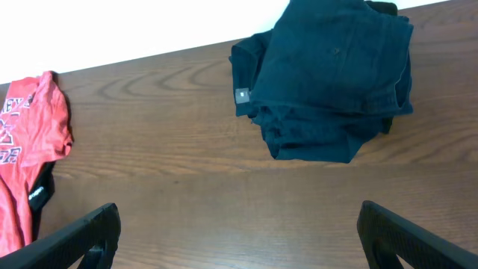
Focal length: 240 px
Horizontally, the blue garment seen at (323, 78) is offset from the gripper to the right.
